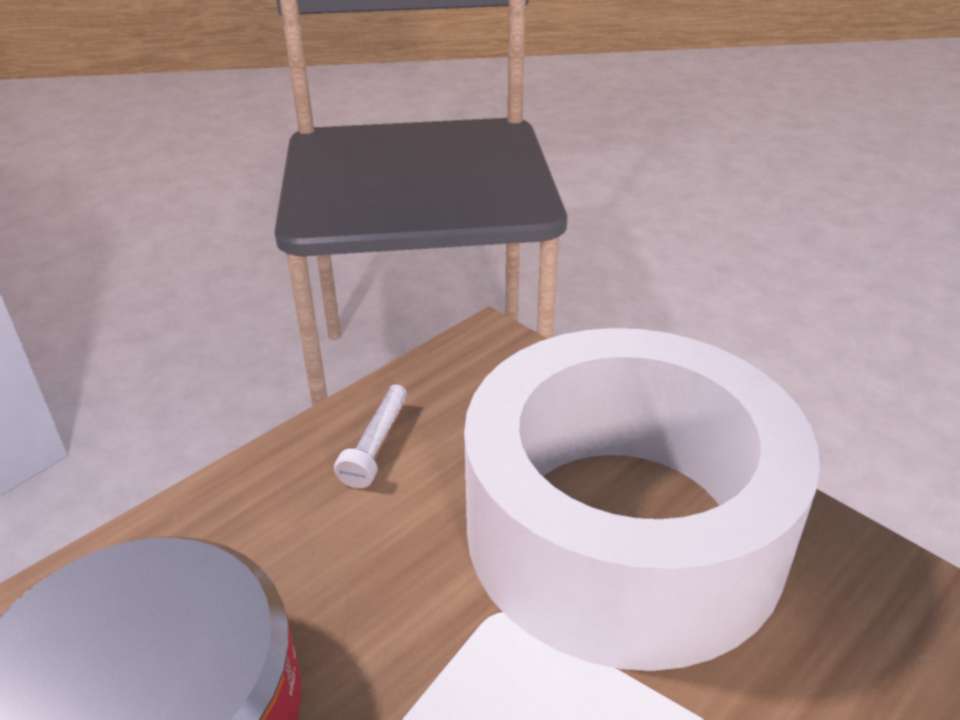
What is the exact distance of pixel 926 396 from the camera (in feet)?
5.46

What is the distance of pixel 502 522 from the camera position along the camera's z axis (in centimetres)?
25.2

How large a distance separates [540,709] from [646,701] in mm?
31

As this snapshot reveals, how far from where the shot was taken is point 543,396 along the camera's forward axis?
29.9cm

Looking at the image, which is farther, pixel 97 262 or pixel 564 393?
pixel 97 262

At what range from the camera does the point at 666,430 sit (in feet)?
1.05

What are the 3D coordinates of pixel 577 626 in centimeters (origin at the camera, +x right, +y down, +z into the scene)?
(2.9, 7.9, 25.5)

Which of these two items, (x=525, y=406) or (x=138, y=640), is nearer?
(x=138, y=640)

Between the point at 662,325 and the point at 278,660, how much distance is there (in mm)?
1698

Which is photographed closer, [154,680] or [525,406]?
[154,680]

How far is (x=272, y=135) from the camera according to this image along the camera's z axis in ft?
8.79

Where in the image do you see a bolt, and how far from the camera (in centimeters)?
(360, 459), 31.3 centimeters

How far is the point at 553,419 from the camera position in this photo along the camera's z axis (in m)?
0.31

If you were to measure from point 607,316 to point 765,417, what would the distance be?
162.3 cm

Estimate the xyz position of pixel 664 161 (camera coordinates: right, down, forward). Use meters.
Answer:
(0.537, -0.578, 2.508)

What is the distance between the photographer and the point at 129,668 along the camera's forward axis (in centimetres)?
22.3

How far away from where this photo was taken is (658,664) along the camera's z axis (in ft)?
0.85

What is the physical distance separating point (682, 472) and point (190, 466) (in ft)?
4.43
